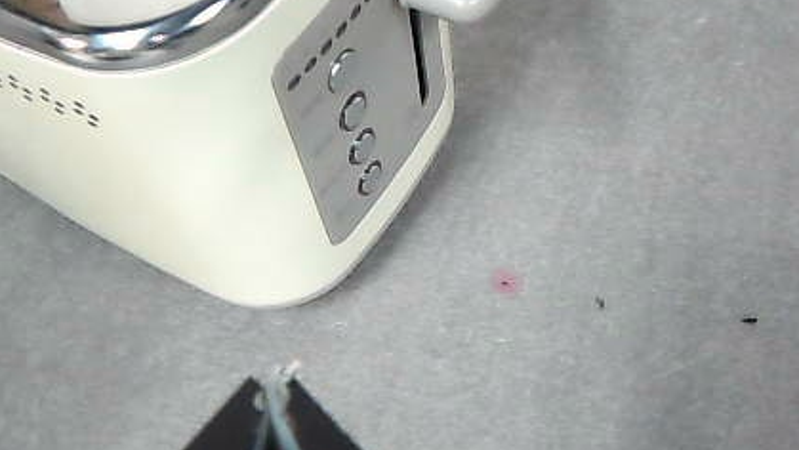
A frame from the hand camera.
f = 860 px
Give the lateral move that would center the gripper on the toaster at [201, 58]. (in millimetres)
left 22

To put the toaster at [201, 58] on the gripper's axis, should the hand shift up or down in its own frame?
up

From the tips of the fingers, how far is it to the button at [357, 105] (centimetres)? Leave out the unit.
17.0

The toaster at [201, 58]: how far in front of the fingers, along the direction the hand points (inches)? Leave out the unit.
4.3

